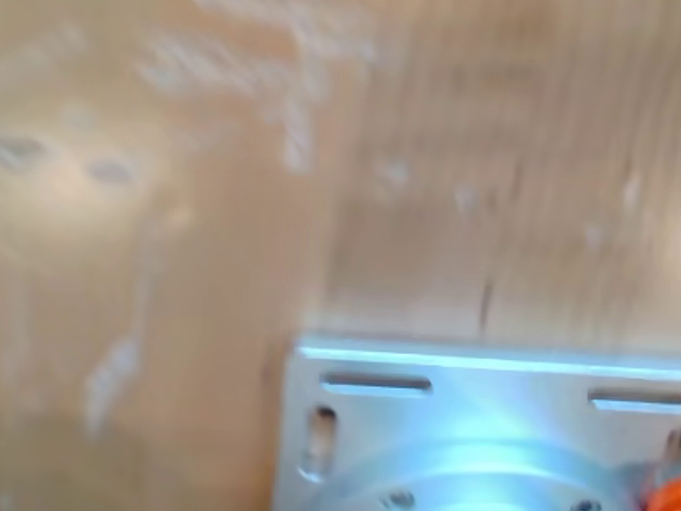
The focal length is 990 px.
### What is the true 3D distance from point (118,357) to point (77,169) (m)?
roughly 0.057m

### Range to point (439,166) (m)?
Somewhere near 0.242m.

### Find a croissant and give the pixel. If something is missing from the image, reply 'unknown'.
unknown

